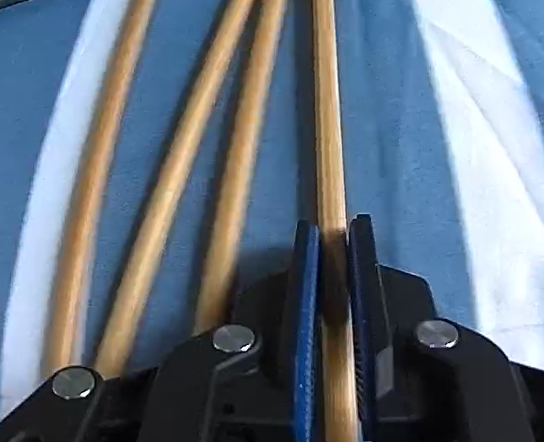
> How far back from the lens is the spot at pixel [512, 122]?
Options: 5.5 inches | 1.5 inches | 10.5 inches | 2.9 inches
5.5 inches
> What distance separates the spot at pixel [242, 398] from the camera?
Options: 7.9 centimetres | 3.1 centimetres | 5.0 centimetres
7.9 centimetres
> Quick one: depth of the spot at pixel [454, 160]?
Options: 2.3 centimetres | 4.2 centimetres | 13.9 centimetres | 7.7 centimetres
13.9 centimetres
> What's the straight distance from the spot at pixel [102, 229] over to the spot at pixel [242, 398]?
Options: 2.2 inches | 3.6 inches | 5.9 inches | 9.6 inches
3.6 inches
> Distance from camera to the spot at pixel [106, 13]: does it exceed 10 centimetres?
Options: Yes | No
Yes
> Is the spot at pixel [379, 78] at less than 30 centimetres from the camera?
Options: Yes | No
Yes
